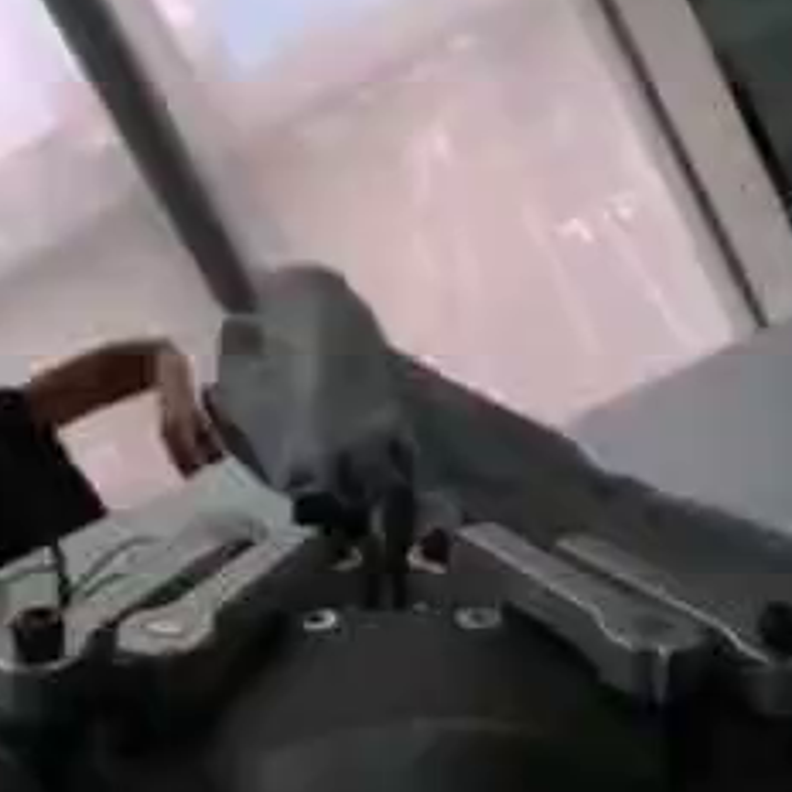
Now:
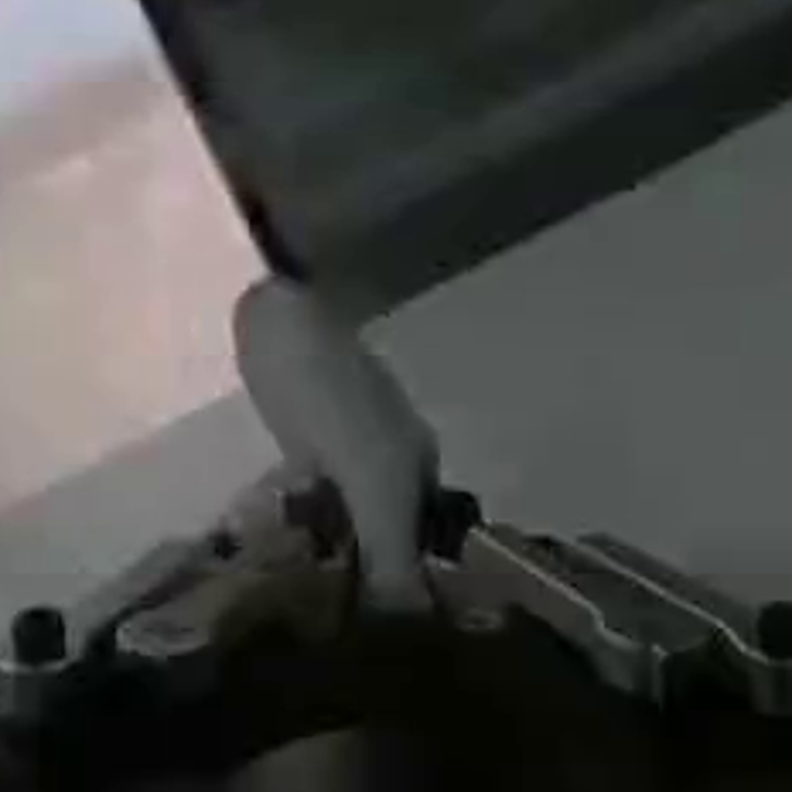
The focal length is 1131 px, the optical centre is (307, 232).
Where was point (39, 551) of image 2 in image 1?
[737, 420]
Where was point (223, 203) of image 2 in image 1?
[625, 128]
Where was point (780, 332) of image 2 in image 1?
out of view
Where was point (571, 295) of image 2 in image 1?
out of view
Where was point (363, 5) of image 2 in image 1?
out of view
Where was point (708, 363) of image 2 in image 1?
out of view
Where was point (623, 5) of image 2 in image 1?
out of view
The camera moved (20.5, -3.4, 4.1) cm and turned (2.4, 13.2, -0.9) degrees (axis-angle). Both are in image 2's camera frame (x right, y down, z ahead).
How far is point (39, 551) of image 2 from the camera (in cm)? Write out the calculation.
Same point in image 1: (737, 420)
Lens distortion: small
With the camera's turn undone = (737, 420) rotated by (-2.4, -13.2, 0.9) degrees = (457, 462)
Parallax in x = 457 − 39 = 418 px
Pixels from centre = 457 − 307 = 150 px
Depth = (focal length × move right − pixels from centre × move ahead) ÷ parallax = (1131 × 20.5 − 150 × 4.1) ÷ 418 = (23185.5 − 615) ÷ 418 = 22570.5 ÷ 418 = 54.0 cm
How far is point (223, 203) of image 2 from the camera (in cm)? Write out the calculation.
Same point in image 1: (625, 128)
Lens distortion: small
With the camera's turn undone = (625, 128) rotated by (-2.4, -13.2, 0.9) degrees = (357, 182)
Parallax in x = 357 − 223 = 134 px
Pixels from centre = 357 − 307 = 50 px
Depth = (focal length × move right − pixels from centre × move ahead) ÷ parallax = (1131 × 20.5 − 50 × 4.1) ÷ 134 = (23185.5 − 205) ÷ 134 = 22980.5 ÷ 134 = 171.5 cm
